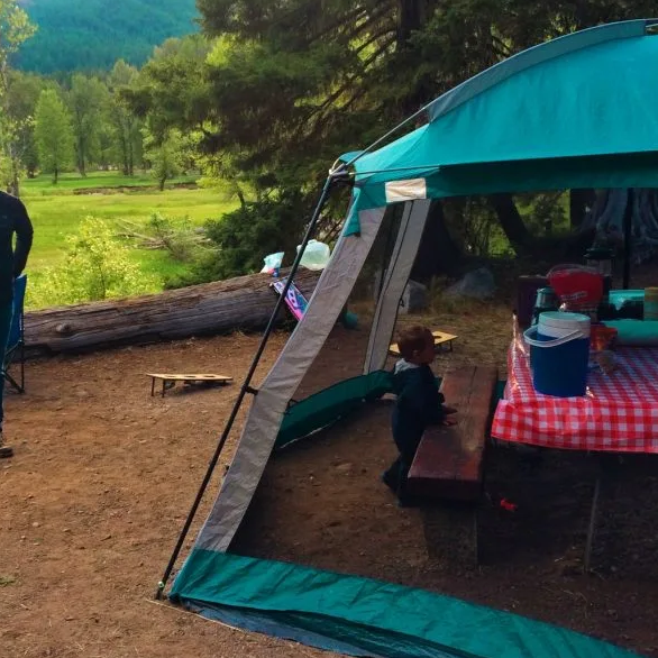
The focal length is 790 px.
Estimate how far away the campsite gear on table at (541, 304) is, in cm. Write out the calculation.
Endpoints: (519, 321), (558, 299)
Actual size ≈ 21.6 cm
Size in the image = √((558 − 519)² + (321 − 299)²) = 45 px
Distance from the camera = focal length × actual size / size in the image = 790 × 21.6 / 45 = 379.2 cm
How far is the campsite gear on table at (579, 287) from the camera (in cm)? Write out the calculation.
Endpoints: (547, 283), (604, 283)
Actual size ≈ 29.6 cm
Size in the image = 604 − 547 = 57 px
Distance from the camera = focal length × actual size / size in the image = 790 × 29.6 / 57 = 410.2 cm
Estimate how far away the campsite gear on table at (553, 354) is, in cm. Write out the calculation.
Endpoints: (558, 311), (558, 397)
Actual size ≈ 33.6 cm
Size in the image = 397 − 311 = 86 px
Distance from the camera = focal length × actual size / size in the image = 790 × 33.6 / 86 = 308.7 cm
